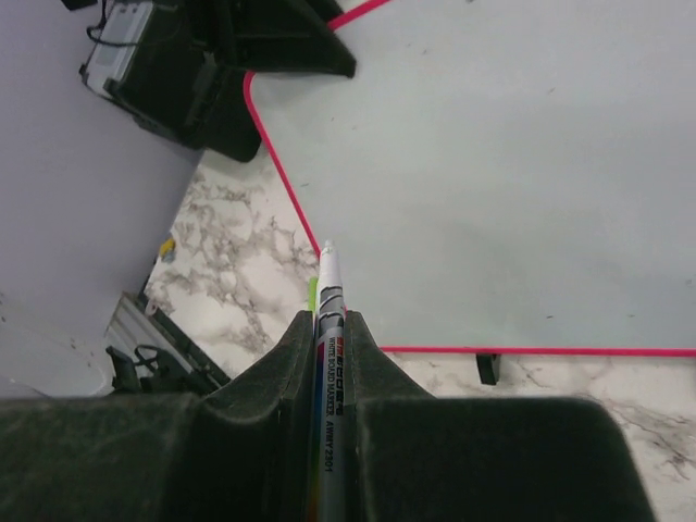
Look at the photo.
Question: whats closer to the camera the surface at [274, 97] or the surface at [422, 89]
Answer: surface at [422, 89]

Question: Find the depth of the surface at [646, 383]. Answer in inches. Leave out the unit.
Answer: 12.1

Question: The slim white-barrelled marker at [328, 285]: more than 10 inches from the lens or not?
Answer: No

Question: How far does the camera sit from the surface at [248, 51]? Answer in inches. Leave out the unit.
Answer: 11.2

Question: Is the surface at [558, 480] less than 0.7 inches from the camera?
Answer: No

Question: Is the surface at [539, 188] farther from the camera than the surface at [163, 121], or is it the other way around?
Answer: surface at [163, 121]

Question: Tell me the distance between the surface at [422, 89] and the slim white-barrelled marker at [328, 285]. Answer in inches. Leave out the unit.
Answer: 7.2

